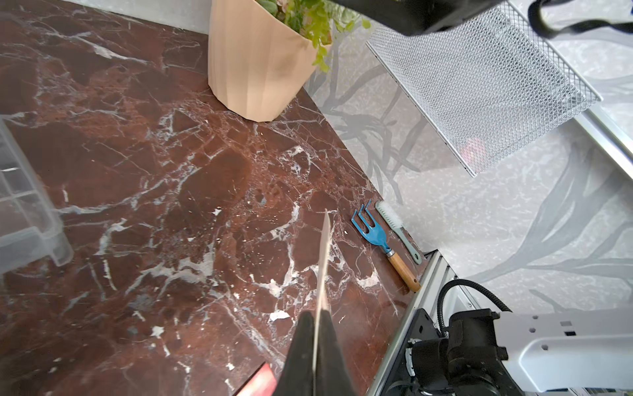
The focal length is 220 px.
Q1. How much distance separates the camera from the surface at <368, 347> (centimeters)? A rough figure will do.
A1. I'd say 35 cm.

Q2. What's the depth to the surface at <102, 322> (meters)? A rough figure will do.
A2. Approximately 0.20 m.

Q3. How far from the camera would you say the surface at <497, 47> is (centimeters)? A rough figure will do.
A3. Roughly 41 cm.

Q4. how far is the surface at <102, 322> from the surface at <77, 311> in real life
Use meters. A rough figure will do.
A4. That's roughly 0.02 m.

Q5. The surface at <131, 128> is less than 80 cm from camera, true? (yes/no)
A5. yes

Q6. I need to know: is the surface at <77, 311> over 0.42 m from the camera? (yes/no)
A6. no

